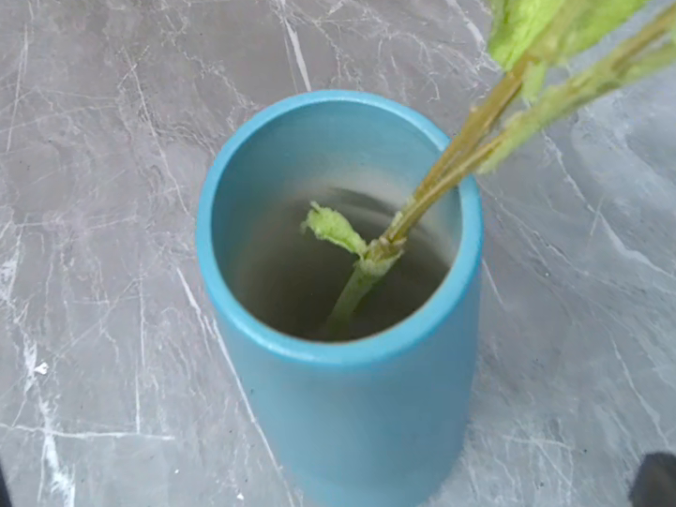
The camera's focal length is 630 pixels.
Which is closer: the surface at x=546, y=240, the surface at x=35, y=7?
The surface at x=546, y=240 is in front.
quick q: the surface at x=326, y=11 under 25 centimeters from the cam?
No.
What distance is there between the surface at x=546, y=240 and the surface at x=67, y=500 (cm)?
Close to 29.3 centimeters.
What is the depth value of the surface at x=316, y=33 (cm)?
Estimated at 45.6 centimeters.
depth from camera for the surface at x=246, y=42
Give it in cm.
The surface at x=246, y=42 sits about 45.9 centimeters away.
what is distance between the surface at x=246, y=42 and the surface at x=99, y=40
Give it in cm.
That's roughly 12.0 centimeters.
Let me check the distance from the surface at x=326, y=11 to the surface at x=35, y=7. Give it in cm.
~24.8 centimeters
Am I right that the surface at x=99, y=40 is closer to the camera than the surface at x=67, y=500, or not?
No.
